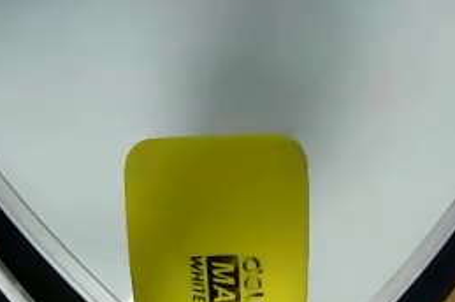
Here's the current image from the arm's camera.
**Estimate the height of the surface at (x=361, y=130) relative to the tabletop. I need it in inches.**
0.0

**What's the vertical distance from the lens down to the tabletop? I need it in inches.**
9.3

